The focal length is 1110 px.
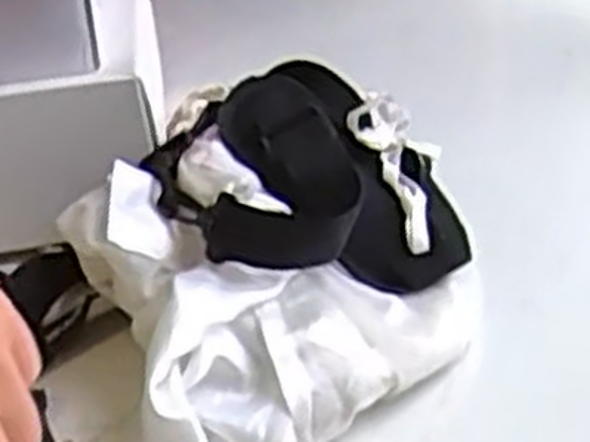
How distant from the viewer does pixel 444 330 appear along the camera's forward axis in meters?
0.71

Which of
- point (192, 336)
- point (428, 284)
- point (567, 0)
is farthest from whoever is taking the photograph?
point (567, 0)

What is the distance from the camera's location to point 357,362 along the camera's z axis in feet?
2.20

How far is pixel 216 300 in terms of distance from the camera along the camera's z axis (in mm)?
680

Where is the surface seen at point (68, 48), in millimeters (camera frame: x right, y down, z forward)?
(-155, -120, 787)

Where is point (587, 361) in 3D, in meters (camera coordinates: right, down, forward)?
(0.189, 0.091, 0.708)

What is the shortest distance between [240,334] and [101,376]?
4.24 inches

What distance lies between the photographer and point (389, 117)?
802 mm

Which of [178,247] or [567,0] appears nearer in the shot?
[178,247]

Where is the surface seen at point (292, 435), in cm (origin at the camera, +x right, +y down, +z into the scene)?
(-0.1, 12.5, 65.6)

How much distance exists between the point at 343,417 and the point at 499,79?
0.55m

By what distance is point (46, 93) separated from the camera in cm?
80.3

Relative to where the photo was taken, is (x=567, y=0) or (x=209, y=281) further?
(x=567, y=0)

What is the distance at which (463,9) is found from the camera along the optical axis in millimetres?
1223

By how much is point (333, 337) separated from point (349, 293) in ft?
0.14

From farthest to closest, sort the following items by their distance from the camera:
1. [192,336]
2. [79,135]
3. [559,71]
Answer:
[559,71]
[79,135]
[192,336]

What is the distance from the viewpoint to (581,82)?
3.450ft

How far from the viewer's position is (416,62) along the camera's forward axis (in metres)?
1.22

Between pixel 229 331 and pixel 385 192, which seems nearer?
pixel 229 331

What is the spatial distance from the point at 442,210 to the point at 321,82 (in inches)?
4.88

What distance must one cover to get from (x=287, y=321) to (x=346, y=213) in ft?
0.25

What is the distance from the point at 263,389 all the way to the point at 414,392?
9.6 centimetres

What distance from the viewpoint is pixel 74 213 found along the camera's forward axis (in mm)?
705
